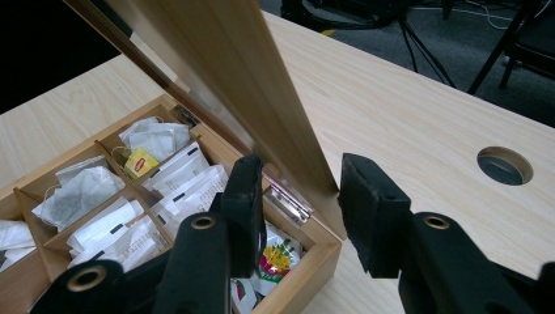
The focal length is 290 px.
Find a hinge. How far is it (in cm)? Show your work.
Location: (295, 211)
Edge pixels: (267, 190), (307, 219)
Size in pixels = √((307 - 267)² + (219 - 190)²) = 49 px
Real size ≈ 3.7 cm
Depth = focal length · real size / size in pixels = 290 · 3.7 / 49 = 21.9 cm
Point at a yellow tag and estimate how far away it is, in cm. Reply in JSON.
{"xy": [142, 162], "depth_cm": 25.6}
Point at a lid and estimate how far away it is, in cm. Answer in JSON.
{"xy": [208, 35], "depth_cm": 4.5}
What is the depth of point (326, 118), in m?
0.356
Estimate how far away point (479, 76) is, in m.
0.928
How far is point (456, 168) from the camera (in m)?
0.297
